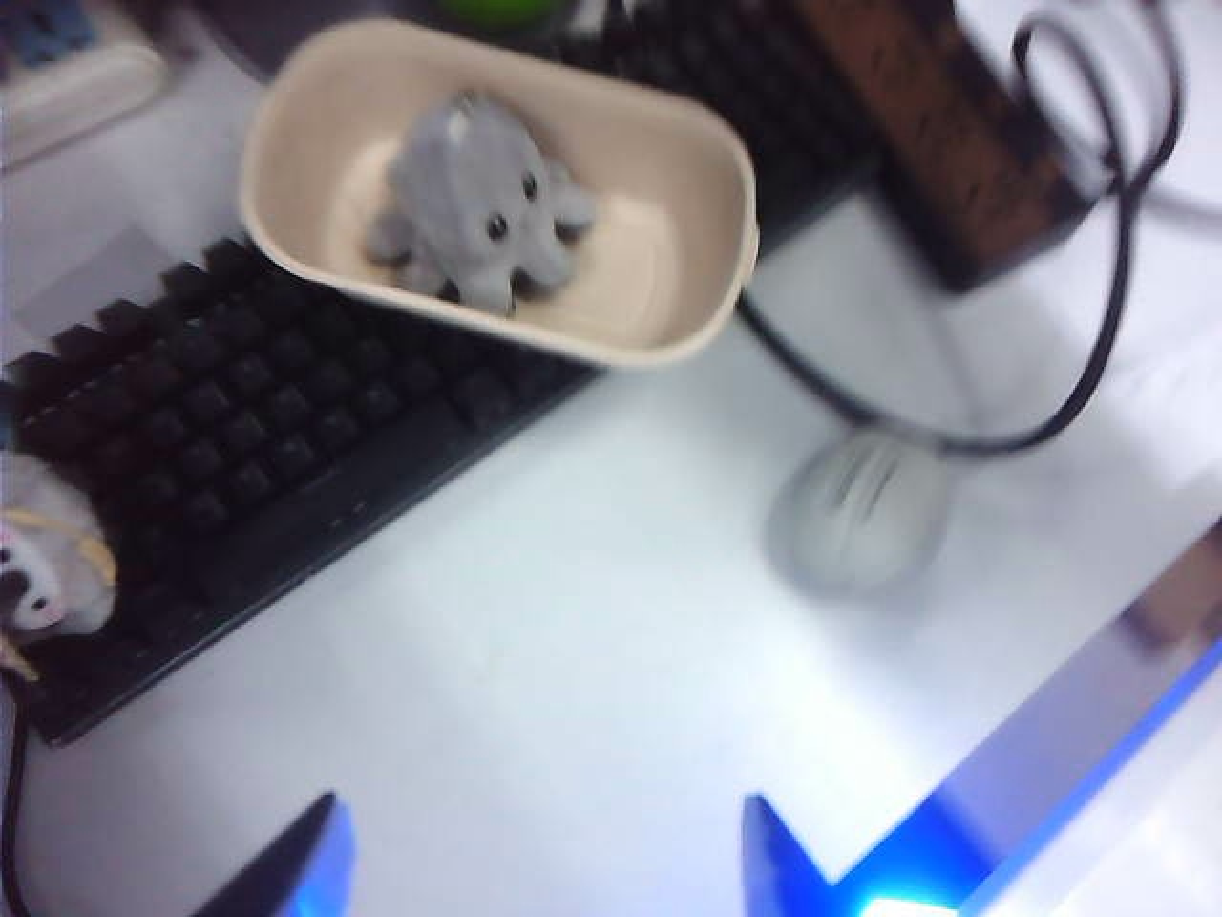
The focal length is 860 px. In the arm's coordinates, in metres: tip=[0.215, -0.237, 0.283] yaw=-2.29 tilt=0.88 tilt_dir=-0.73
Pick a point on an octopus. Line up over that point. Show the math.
Octopus: at (478, 218)
Spot straight below the gripper: (584, 807)
Error right in the picture ~ -0.046 m
Error up in the picture ~ 0.198 m
Picture right, in the arm's axes = (cos(yaw), sin(yaw)) = (cos(-2.29), sin(-2.29)) = (-0.659, -0.752)
Picture up, in the arm's axes = (-sin(yaw), cos(yaw)) = (0.752, -0.659)
Move = error right * picture right + error up * picture up = -0.046 * (-0.659, -0.752) + 0.198 * (0.752, -0.659) = (0.179, -0.096) m
Target = tip + move = (0.215, -0.237) + (0.179, -0.096) = (0.394, -0.333) m
Distance to move = sqrt(0.179**2 + (-0.096)**2) = 0.203 m
Already lined up (within 0.02 m)? 0.203 >= 0.02, so no
